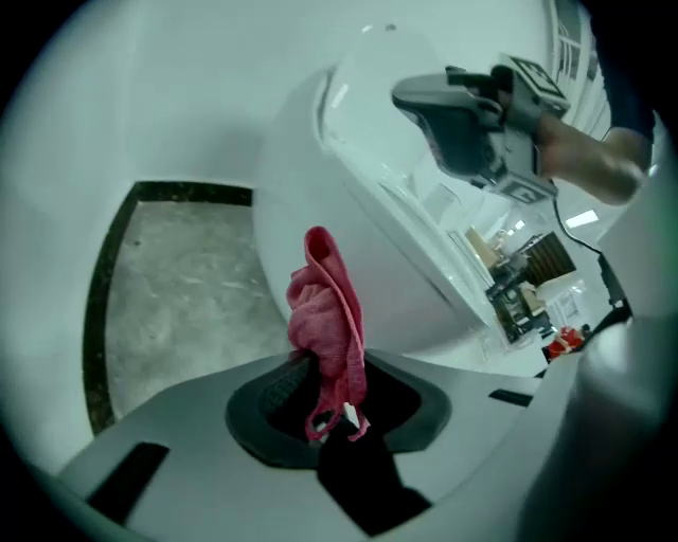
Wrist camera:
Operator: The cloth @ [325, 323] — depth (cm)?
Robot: Close to 8.8 centimetres.
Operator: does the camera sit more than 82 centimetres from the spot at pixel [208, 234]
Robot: No
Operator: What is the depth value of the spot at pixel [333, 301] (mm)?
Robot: About 93 millimetres from the camera.
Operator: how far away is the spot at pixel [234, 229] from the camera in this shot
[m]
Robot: Depth: 0.527 metres.
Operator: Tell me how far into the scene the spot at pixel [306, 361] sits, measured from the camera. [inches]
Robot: The camera is 3.1 inches from the spot at pixel [306, 361].
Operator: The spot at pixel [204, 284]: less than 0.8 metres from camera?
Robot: Yes
